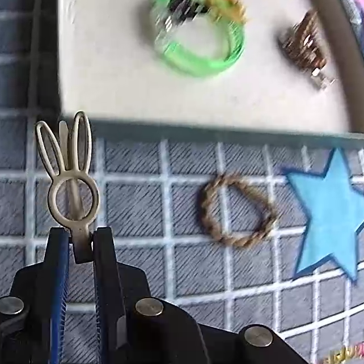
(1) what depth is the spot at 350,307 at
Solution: around 28.5 cm
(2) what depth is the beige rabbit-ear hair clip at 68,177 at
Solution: around 12.4 cm
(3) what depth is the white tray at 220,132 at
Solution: around 22.4 cm
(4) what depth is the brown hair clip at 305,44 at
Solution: around 28.9 cm
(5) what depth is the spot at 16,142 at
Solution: around 19.5 cm
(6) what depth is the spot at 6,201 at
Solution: around 18.7 cm
